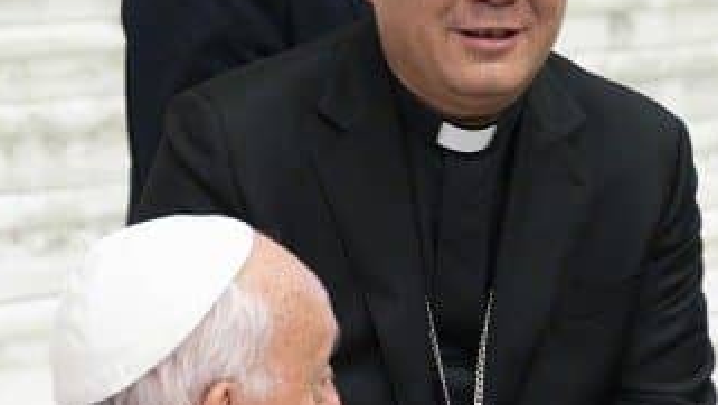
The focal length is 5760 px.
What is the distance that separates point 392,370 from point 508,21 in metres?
0.44

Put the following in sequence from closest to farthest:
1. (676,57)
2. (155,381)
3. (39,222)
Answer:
1. (155,381)
2. (39,222)
3. (676,57)

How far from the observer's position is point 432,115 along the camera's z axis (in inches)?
245

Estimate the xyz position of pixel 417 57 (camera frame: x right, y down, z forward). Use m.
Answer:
(0.06, -0.15, 6.06)

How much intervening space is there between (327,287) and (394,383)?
130mm

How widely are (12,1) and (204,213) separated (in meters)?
8.88

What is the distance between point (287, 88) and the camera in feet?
20.5

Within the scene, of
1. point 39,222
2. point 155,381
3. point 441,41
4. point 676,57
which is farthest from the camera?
point 676,57

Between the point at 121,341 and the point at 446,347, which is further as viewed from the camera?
the point at 446,347

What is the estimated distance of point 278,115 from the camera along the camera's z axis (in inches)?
245

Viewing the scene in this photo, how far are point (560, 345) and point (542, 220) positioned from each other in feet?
0.45

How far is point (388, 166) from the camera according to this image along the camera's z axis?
6212 mm

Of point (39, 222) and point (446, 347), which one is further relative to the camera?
point (39, 222)

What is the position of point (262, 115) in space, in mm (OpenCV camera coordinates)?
(-104, -94, 6208)

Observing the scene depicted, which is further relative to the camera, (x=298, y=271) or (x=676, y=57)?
(x=676, y=57)

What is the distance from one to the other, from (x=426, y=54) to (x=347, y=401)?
0.40m

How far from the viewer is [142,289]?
16.0 ft

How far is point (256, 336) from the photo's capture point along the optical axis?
4.92 m

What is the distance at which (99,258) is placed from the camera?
5.03m

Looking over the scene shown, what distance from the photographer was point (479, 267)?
626 centimetres

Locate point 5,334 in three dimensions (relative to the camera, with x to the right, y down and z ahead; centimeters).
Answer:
(-74, 27, 1198)

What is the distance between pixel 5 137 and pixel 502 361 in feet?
24.6

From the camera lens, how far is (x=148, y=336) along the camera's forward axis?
482cm
